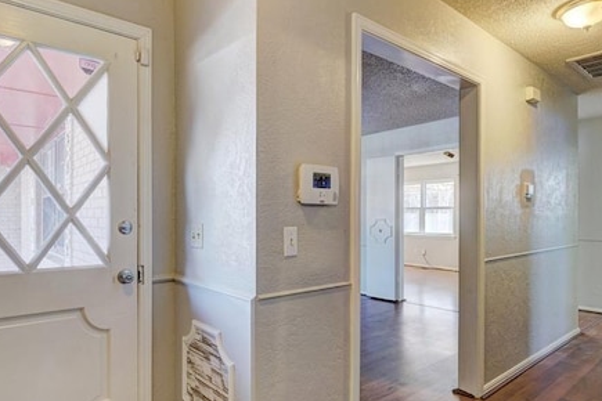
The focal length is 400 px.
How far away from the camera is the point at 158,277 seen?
6.12 ft

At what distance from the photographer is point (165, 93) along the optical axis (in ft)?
6.36

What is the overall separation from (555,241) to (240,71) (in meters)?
3.50

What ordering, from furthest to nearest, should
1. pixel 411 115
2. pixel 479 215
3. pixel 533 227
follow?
pixel 411 115 → pixel 533 227 → pixel 479 215

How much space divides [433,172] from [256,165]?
907cm

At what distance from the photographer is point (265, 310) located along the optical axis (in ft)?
4.89

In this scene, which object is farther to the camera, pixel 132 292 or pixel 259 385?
pixel 132 292

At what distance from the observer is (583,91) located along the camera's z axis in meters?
4.36

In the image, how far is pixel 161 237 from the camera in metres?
1.89

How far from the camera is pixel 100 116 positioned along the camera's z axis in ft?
5.60

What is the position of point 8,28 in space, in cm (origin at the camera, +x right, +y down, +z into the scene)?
(-115, -68, 148)

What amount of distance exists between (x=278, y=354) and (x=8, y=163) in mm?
1315

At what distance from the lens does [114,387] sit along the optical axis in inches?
66.2

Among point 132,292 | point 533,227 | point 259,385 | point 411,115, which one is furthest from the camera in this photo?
point 411,115

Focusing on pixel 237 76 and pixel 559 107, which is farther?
pixel 559 107

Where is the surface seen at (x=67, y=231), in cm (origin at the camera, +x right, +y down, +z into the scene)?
(-101, 13, 159)

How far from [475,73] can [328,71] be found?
4.67ft

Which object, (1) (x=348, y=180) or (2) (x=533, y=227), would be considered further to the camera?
(2) (x=533, y=227)

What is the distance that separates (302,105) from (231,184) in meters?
0.43

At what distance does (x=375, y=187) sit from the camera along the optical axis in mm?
6284

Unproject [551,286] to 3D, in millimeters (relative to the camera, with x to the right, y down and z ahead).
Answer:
(2166, 774, 3778)

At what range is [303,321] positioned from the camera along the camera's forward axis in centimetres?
162

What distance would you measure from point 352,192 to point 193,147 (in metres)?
0.76
